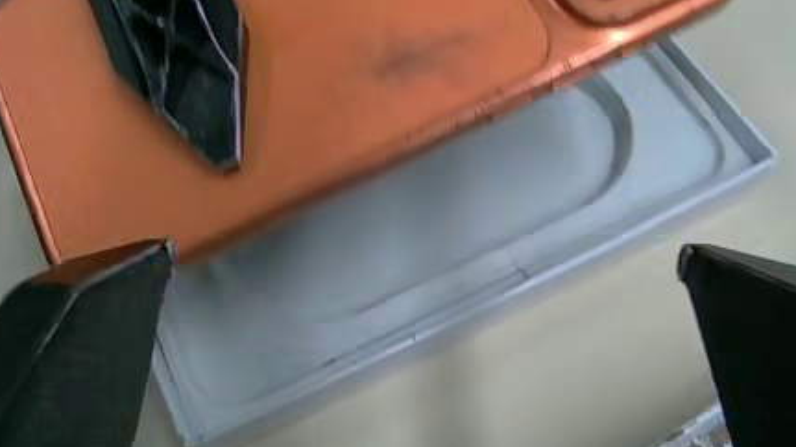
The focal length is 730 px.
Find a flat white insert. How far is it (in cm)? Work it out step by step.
Location: (606, 157)
Opposite edges: (160, 377), (727, 99)
Size in the image = sqrt((727 - 160)^2 + (377 - 99)^2) = 631 px
True size: about 17.9 cm
Depth = focal length * true size / size in the image = 730 * 17.9 / 631 = 20.7 cm
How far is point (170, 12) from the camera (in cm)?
13.6
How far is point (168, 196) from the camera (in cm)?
13.3
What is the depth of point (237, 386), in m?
0.187
